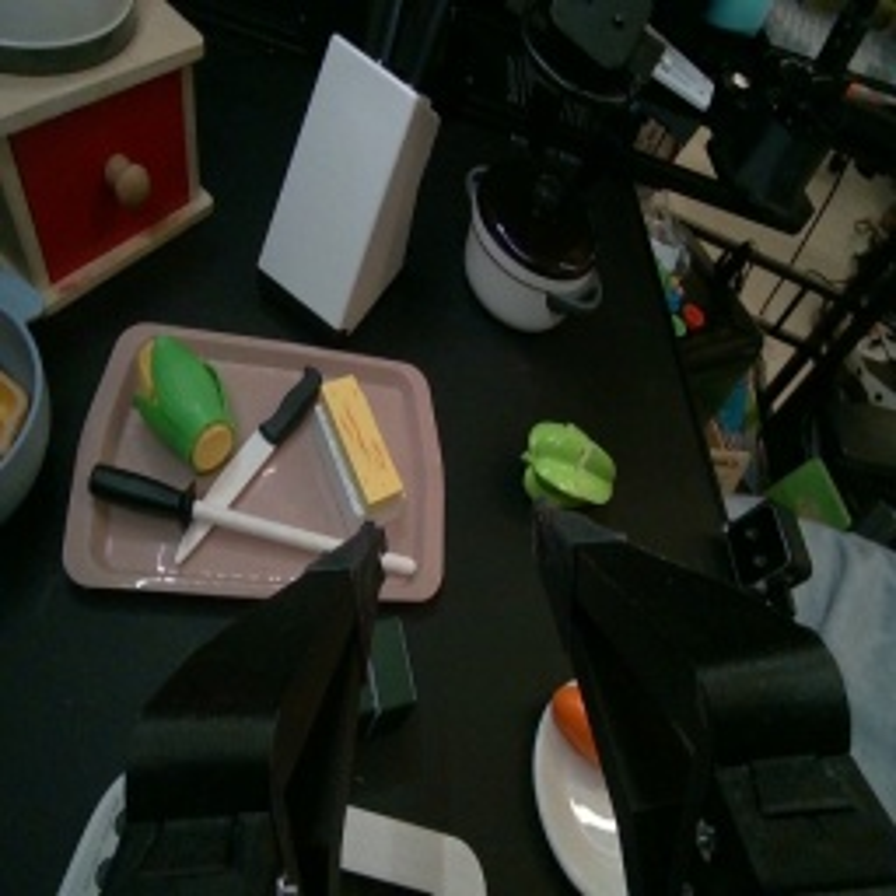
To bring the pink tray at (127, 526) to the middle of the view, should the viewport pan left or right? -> Left
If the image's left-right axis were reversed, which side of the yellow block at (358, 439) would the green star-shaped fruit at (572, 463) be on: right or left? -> Left
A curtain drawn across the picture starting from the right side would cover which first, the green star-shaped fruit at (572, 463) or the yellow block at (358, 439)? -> The green star-shaped fruit
